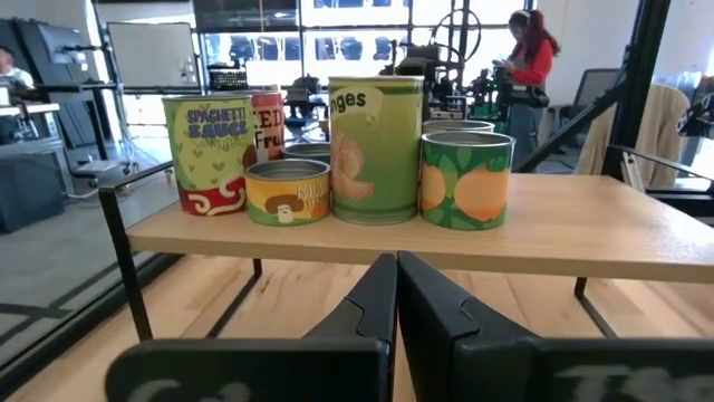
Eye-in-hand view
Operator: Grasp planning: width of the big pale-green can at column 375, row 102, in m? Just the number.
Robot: 0.062
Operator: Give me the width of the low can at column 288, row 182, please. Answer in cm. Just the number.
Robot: 5.7
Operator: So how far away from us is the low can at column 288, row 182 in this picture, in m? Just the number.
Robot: 0.249
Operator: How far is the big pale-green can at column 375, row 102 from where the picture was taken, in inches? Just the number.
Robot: 9.1
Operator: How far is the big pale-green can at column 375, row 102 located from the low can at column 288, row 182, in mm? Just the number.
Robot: 80
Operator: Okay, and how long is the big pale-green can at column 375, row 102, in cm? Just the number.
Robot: 9.9
